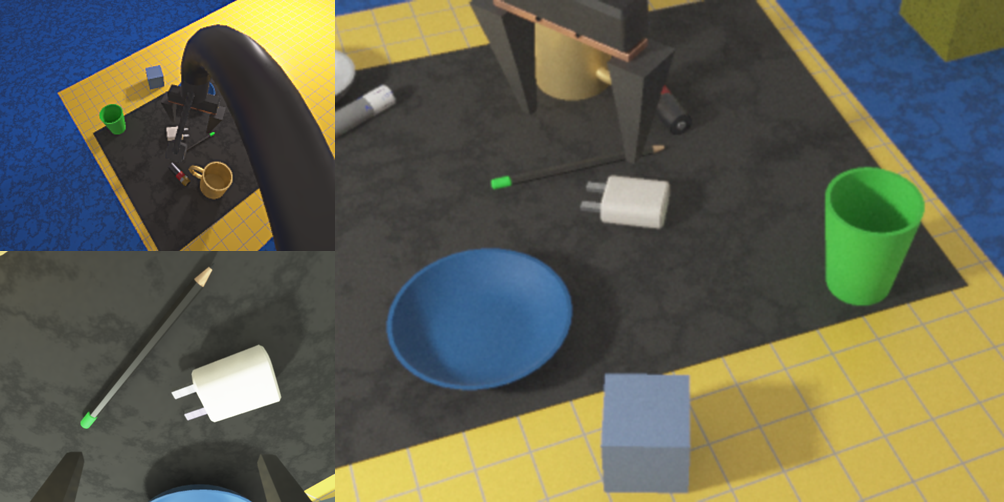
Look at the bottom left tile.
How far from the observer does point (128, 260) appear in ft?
0.47

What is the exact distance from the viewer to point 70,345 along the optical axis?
17.2 cm

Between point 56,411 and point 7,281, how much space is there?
0.322ft

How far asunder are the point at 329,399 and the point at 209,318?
0.11 meters

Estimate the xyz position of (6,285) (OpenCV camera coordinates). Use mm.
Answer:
(-92, -52, 150)

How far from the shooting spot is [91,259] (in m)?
0.14

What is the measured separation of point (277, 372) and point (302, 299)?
0.05 meters

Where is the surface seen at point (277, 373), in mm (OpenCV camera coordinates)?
(76, -2, 187)

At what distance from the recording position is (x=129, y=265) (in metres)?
0.14

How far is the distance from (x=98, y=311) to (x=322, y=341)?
14.2 centimetres

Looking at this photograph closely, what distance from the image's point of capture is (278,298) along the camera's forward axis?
0.513 feet

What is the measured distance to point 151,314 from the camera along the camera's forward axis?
161mm

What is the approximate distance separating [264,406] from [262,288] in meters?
0.09

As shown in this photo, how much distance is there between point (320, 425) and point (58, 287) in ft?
0.71

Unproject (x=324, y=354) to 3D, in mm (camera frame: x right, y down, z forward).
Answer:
(103, -15, 178)

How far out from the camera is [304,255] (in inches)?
5.65

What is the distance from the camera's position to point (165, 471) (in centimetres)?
24.8

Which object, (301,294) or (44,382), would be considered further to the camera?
(44,382)

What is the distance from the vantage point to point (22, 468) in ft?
0.80
